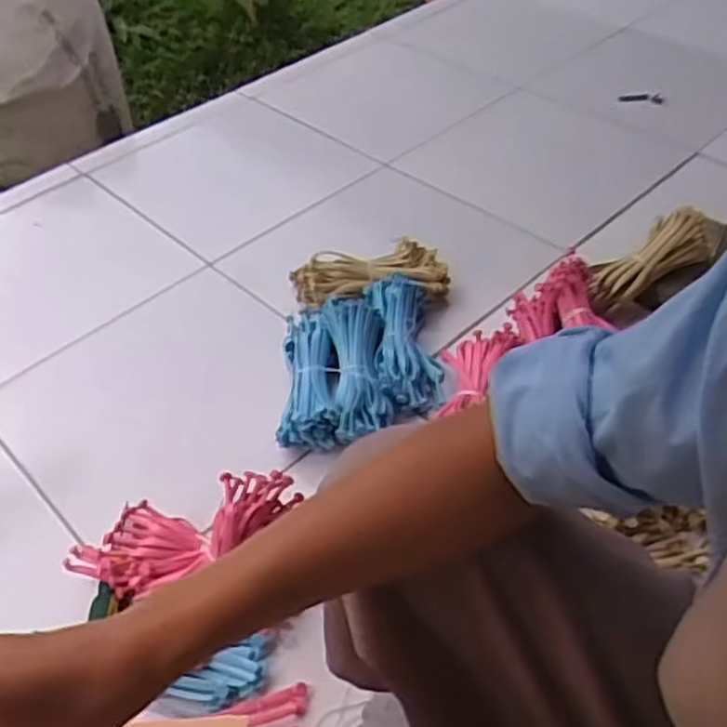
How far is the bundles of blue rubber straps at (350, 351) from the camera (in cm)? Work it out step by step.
Endpoints: (420, 285), (279, 444)
Real size ≈ 27.3 cm
Apparent size = √((420 − 279)² + (444 − 285)²) = 213 px
Focal length ≈ 740 px
Distance from the camera = focal length × real size ÷ apparent size = 740 × 27.3 ÷ 213 = 94.8 cm
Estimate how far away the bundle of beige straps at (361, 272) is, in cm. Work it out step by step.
Endpoints: (289, 277), (448, 266)
Real size ≈ 22.8 cm
Apparent size = √((448 − 289)² + (277 − 266)²) = 159 px
Distance from the camera = focal length × real size ÷ apparent size = 740 × 22.8 ÷ 159 = 106.1 cm
